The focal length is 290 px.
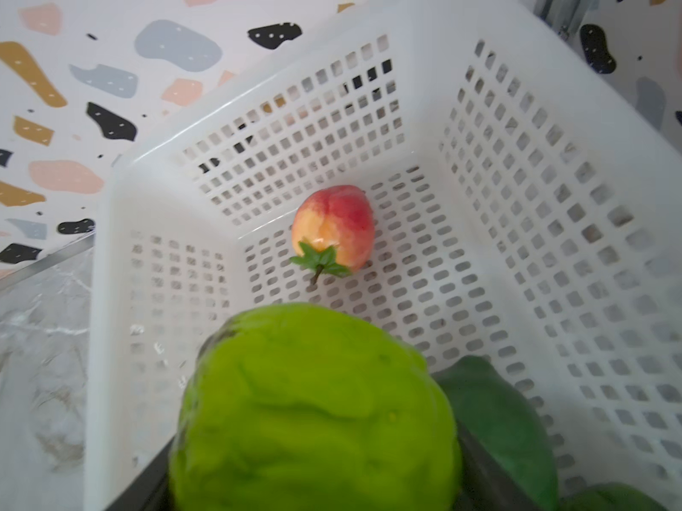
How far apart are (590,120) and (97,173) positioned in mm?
402

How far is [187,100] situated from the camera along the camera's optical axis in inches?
9.99

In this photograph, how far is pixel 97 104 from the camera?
23.3 centimetres

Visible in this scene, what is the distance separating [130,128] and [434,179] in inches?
11.15

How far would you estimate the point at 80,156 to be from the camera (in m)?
0.268

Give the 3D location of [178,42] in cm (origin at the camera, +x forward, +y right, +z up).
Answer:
(21.4, -12.7, 15.6)

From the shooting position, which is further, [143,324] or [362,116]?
[362,116]

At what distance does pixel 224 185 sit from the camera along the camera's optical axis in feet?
0.723

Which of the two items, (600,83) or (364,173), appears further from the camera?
(364,173)

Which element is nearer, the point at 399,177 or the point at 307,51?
the point at 307,51

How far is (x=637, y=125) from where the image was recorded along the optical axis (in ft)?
0.362

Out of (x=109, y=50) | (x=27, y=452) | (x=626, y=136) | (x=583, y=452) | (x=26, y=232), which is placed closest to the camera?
(x=626, y=136)

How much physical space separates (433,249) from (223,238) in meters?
0.178

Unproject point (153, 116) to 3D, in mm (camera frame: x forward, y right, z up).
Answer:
(257, -177, 123)

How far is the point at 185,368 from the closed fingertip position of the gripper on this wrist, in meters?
0.125

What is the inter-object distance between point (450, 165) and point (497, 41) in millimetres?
80

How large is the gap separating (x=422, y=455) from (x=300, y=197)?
21.4cm

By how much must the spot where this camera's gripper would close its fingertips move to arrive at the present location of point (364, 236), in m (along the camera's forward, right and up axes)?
(0.102, 0.023, 0.061)

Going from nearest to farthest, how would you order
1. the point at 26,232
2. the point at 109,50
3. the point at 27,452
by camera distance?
the point at 109,50
the point at 27,452
the point at 26,232

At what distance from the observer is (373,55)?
0.182 meters

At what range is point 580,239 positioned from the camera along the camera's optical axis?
0.137 metres

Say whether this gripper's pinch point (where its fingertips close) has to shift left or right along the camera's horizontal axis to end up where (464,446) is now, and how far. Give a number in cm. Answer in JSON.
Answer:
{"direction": "right", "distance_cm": 3.5}

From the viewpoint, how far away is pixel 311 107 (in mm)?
196

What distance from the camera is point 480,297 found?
201 mm

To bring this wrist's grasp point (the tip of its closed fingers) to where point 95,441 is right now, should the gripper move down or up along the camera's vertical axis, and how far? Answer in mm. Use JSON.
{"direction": "down", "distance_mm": 34}

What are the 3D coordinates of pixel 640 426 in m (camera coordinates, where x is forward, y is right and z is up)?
(0.137, 0.133, -0.071)

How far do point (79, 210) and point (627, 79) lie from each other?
568 mm
